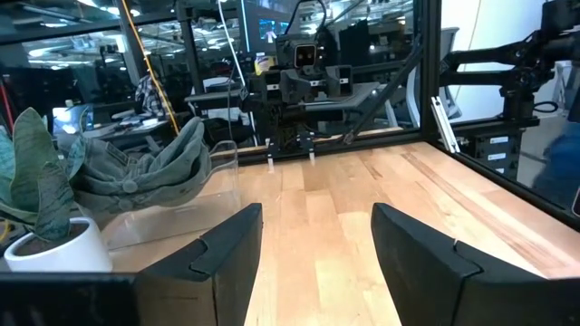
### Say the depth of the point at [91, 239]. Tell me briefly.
387 millimetres, roughly.

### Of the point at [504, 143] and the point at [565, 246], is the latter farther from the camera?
no

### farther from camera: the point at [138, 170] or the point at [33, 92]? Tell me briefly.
That's the point at [33, 92].

